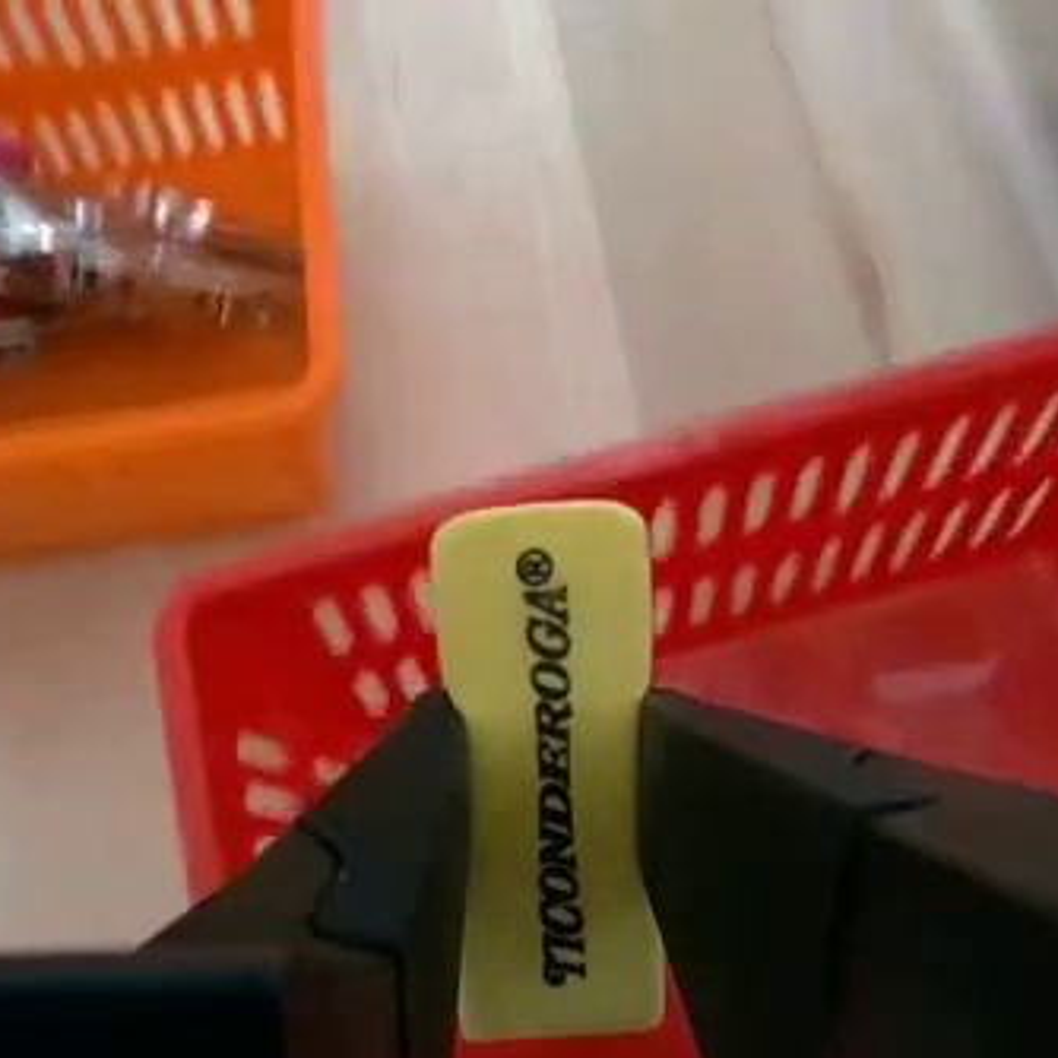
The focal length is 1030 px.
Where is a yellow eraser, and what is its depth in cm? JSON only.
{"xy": [540, 568], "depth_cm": 9.8}
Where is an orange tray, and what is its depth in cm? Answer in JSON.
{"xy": [144, 438], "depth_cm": 14.4}
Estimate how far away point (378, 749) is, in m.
0.089
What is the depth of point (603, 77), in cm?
23.2
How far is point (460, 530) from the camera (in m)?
0.098
